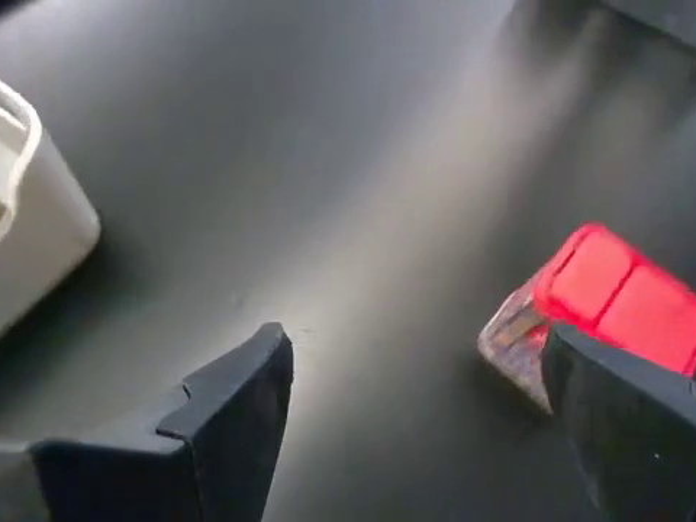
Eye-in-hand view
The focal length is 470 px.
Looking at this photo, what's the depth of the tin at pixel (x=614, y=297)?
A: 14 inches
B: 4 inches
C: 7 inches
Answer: C
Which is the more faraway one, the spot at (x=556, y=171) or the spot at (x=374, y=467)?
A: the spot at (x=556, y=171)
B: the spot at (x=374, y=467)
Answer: A
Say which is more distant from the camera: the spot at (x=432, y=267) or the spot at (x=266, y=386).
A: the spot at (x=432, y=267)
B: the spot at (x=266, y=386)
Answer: A
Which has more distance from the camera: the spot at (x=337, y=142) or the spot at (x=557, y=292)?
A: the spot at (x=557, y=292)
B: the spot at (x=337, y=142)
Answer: B
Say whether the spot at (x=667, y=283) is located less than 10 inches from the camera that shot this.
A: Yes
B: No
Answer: A
